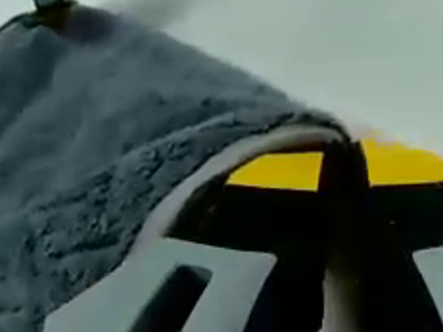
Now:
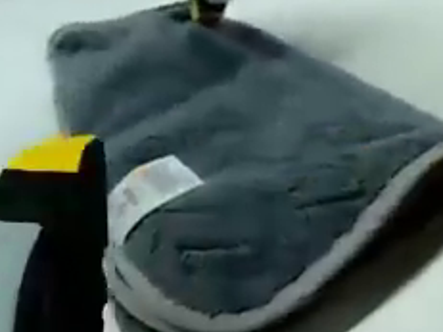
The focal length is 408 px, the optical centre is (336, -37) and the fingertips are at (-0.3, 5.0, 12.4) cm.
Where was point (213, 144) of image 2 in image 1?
[21, 175]
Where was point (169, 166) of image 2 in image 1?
out of view
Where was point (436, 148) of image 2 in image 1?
[226, 154]
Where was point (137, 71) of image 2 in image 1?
out of view
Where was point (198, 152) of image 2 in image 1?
[8, 189]
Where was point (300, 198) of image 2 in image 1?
[55, 243]
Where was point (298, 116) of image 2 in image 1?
[98, 116]
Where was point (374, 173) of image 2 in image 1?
[133, 202]
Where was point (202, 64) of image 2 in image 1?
[29, 77]
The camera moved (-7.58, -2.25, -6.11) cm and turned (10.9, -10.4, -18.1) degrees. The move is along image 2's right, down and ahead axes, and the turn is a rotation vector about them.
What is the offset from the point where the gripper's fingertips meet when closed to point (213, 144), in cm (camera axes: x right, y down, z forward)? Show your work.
In image 1: (21, 175)
Lens distortion: too large to triangulate
Depth by eye ≈ 18.7 cm
Right of the camera ≈ -6.3 cm
Down from the camera ≈ 9.3 cm
From the fingertips = (right, down, depth) - fingertips = (-6.3, 9.3, 18.7) - (-0.3, 5.0, 12.4) = (-6.0, 4.3, 6.3) cm
Would the fingertips close on that exact spot? no
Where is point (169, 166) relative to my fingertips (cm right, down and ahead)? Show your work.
In image 1: out of view, so can't triangulate
Depth by eye ≈ 16.0 cm
Right of the camera ≈ -7.7 cm
Down from the camera ≈ 9.4 cm
From the fingertips = (right, down, depth) - fingertips = (-7.7, 9.4, 16.0) - (-0.3, 5.0, 12.4) = (-7.4, 4.4, 3.6) cm
Would the fingertips close on that exact spot? no
